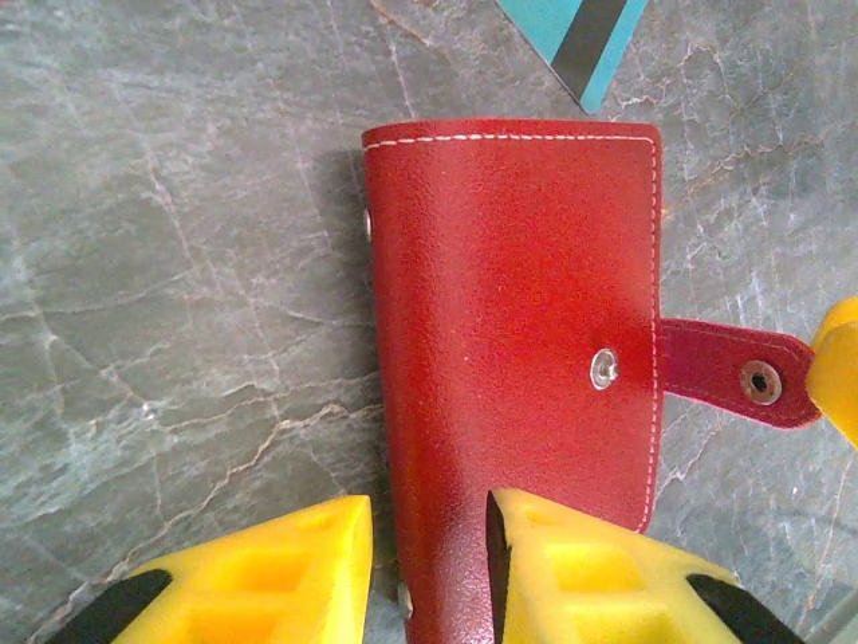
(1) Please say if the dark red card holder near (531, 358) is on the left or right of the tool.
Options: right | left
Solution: right
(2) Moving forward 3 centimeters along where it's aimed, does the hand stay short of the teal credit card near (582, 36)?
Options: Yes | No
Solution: Yes
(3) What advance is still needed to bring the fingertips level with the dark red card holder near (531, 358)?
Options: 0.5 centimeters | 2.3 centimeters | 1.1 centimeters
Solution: 2.3 centimeters
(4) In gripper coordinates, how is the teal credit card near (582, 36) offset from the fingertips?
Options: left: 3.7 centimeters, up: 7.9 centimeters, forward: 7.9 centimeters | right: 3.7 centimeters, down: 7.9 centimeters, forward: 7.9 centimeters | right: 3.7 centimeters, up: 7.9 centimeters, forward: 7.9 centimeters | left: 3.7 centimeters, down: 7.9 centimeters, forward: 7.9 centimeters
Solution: right: 3.7 centimeters, up: 7.9 centimeters, forward: 7.9 centimeters
